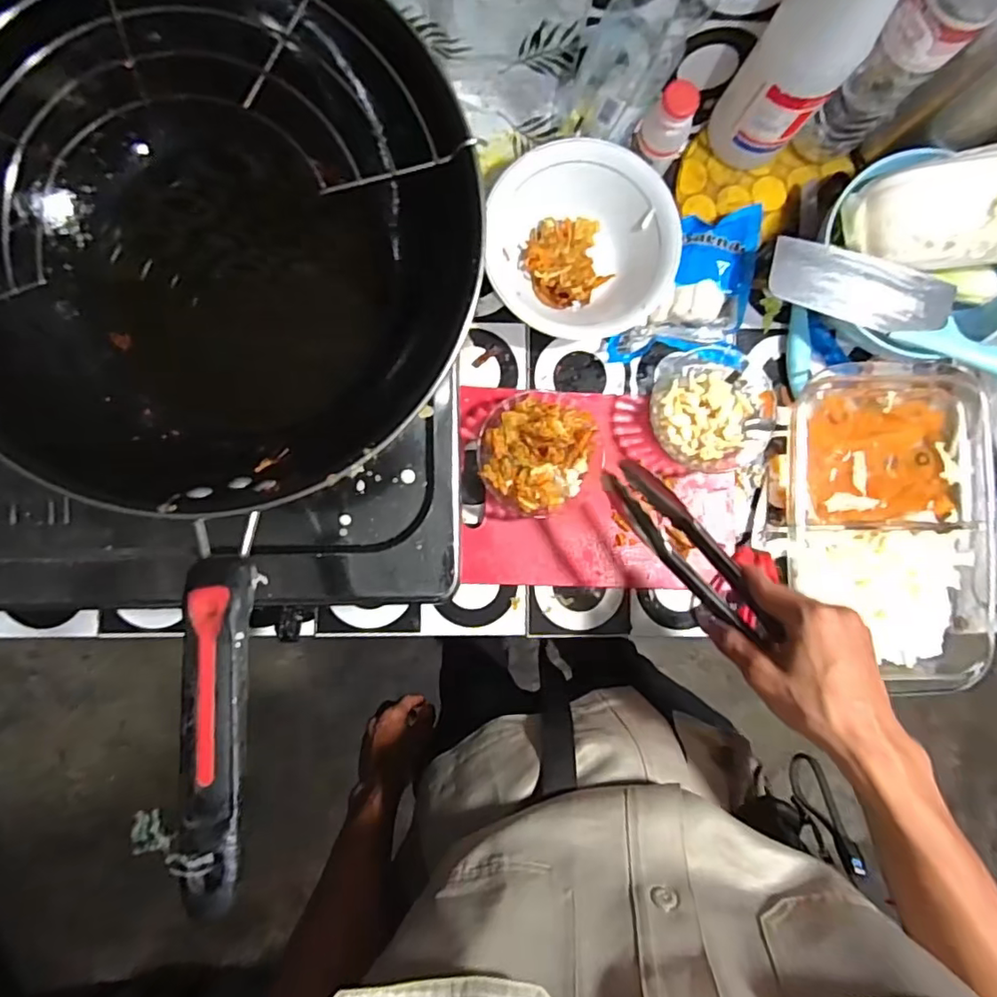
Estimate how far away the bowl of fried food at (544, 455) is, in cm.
50.4
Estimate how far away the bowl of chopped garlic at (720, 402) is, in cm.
52.3
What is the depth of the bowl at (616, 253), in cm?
51.1
